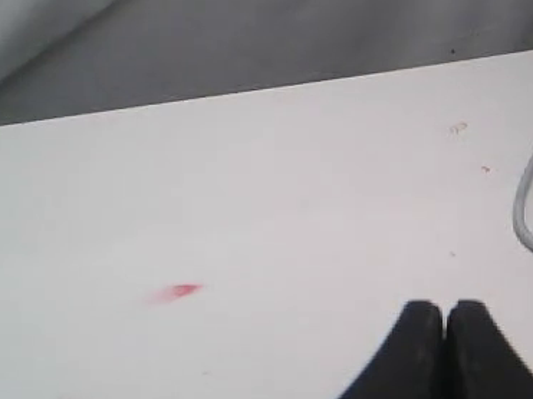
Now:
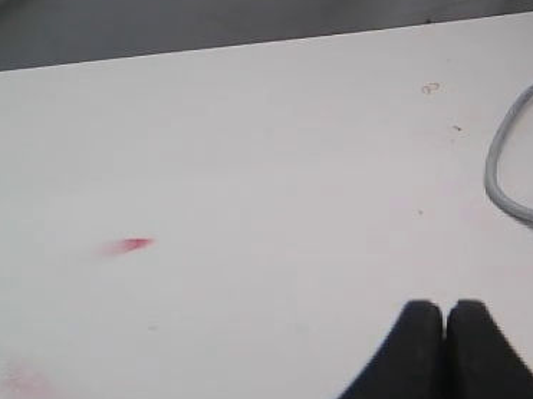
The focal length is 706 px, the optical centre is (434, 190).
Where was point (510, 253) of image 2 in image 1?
out of view
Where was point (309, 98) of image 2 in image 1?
[342, 140]
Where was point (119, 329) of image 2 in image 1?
[174, 374]
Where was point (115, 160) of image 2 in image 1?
[162, 206]
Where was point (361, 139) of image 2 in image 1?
[393, 182]
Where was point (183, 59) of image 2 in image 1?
[221, 103]
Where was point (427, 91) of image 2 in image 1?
[455, 131]
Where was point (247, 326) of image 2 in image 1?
[293, 370]
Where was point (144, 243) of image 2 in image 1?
[192, 289]
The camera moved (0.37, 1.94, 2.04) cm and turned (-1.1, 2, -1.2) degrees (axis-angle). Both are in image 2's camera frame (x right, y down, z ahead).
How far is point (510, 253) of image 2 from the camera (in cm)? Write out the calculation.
Same point in image 1: out of view, so can't triangulate
Depth by eye ≈ 39.8 cm
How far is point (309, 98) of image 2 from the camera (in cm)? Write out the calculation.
Same point in image 1: (342, 140)
Lens distortion: small
Corrected for the turn = (342, 140) rotated by (1.1, -2, 1.2) degrees = (318, 124)
Shift in y = 124 − 98 = 26 px
Pixels from centre = 124 − 190 = -66 px
Depth = (focal length × move down − pixels from centre × move ahead) ÷ shift = (706 × 1.94 − (-66) × 2.04) ÷ 26 = (1369.64 − (-134.64)) ÷ 26 = 1504.28 ÷ 26 = 57.9 cm
